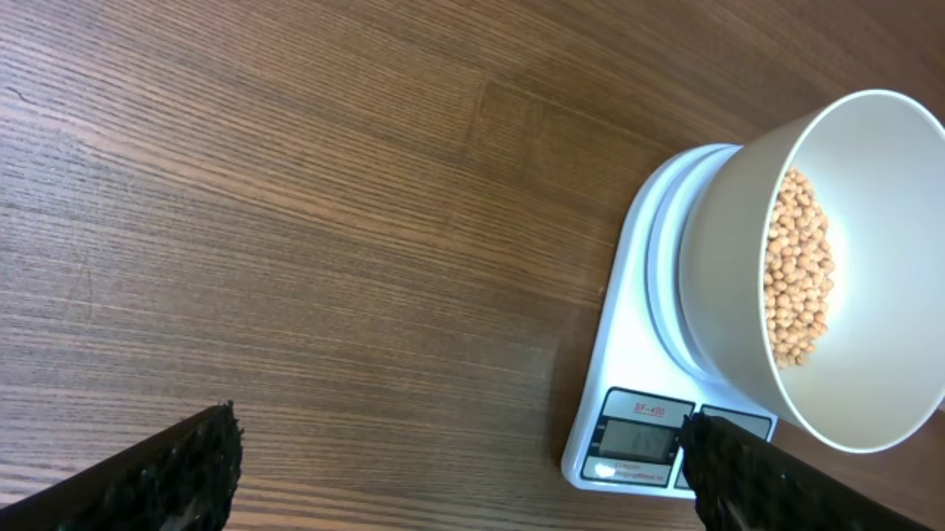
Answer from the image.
Expressed in the hand's own frame, the displacement to the white bowl at (864,146) is 0.209 meters to the right, 0.018 meters up and 0.186 meters forward.
Measured along the approach axis, the fingertips are short of the scale at (654,382) by 0.144 meters.
Relative to the jaws, the side-to-side position of the scale at (654,382) is 0.103 meters to the right.
